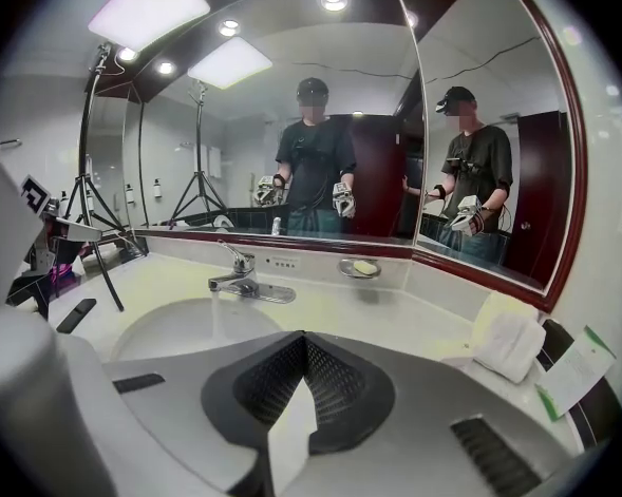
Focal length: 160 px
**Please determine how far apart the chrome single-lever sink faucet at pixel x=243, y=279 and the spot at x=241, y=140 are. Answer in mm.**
Close to 2057 mm.

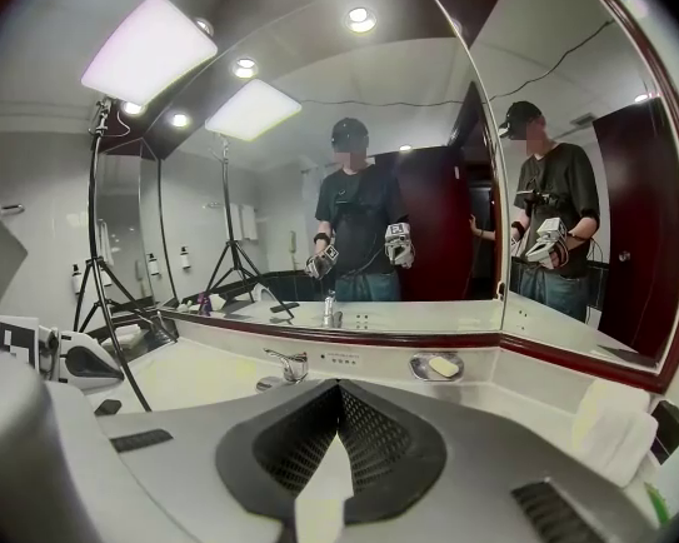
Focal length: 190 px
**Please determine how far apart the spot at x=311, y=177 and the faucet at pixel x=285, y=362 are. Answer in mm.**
Close to 2021 mm.

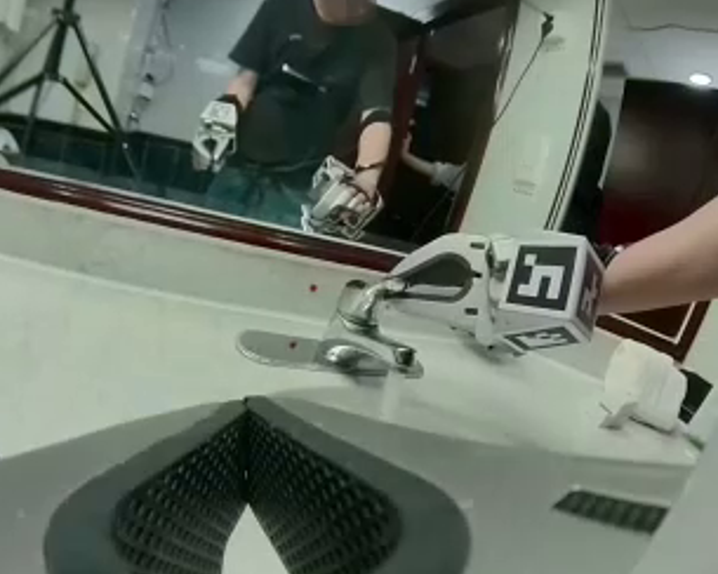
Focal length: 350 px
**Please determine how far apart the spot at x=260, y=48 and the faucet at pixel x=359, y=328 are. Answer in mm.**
Close to 919 mm.

